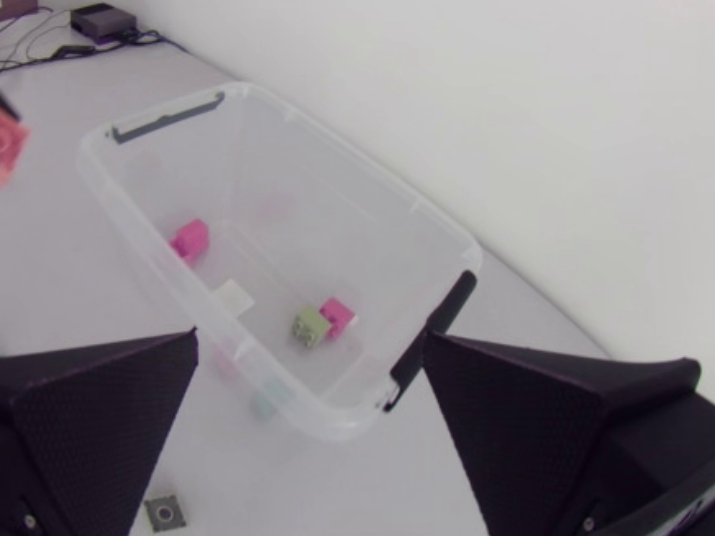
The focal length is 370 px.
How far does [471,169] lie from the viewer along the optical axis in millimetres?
533

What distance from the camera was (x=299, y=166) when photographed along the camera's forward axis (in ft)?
1.095

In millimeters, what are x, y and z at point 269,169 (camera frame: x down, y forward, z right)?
(-98, 355, -86)

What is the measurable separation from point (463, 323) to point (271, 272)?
9.81 inches

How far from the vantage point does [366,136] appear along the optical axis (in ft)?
1.974

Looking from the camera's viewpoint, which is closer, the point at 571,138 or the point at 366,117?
the point at 571,138

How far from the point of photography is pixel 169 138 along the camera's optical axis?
29.2 cm

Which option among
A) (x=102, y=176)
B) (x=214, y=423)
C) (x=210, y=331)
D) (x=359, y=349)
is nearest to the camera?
(x=210, y=331)

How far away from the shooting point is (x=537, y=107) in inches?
16.78

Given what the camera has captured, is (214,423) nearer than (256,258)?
Yes

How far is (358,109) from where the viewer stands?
57.9 cm

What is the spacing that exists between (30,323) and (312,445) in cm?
31.2

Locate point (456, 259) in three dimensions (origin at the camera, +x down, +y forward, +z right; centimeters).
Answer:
(-0.6, 28.8, 7.9)

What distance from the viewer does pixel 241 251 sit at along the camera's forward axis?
0.417 metres

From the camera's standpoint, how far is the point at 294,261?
39.8 centimetres

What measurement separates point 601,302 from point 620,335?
0.081m

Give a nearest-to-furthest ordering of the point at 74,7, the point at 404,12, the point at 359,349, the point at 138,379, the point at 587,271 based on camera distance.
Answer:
the point at 138,379
the point at 359,349
the point at 404,12
the point at 587,271
the point at 74,7

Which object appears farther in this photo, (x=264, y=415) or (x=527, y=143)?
(x=527, y=143)

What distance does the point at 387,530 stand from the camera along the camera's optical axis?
0.940 ft

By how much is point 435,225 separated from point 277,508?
0.275 m

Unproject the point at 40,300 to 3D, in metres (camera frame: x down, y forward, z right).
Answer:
(0.042, 0.288, -0.331)

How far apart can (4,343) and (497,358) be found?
16.65 inches

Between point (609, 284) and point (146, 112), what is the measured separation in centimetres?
64.1
